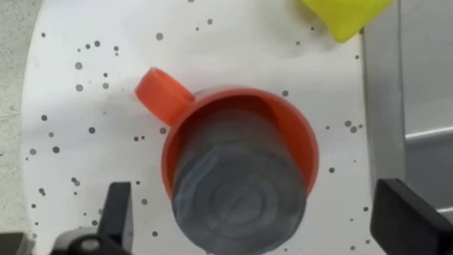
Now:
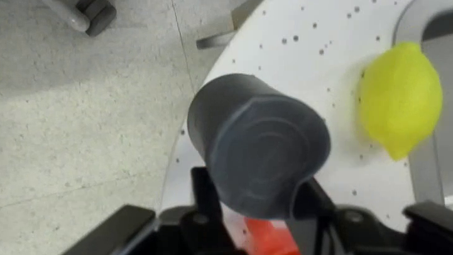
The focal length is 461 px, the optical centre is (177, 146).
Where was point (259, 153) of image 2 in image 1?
moved
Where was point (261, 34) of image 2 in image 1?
out of view
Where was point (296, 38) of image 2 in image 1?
out of view
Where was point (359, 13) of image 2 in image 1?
out of view
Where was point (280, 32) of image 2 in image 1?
out of view
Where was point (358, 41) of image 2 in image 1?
out of view
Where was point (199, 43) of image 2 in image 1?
out of view
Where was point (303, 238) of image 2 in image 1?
on the gripper
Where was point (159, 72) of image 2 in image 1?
out of view
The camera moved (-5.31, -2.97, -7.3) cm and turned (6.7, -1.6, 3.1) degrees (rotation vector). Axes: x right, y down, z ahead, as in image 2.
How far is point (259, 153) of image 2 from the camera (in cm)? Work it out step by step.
In image 1: it moved, so can't triangulate
Depth: about 14.7 cm
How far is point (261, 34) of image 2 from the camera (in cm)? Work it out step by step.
In image 1: out of view, so can't triangulate
Depth: about 25.8 cm
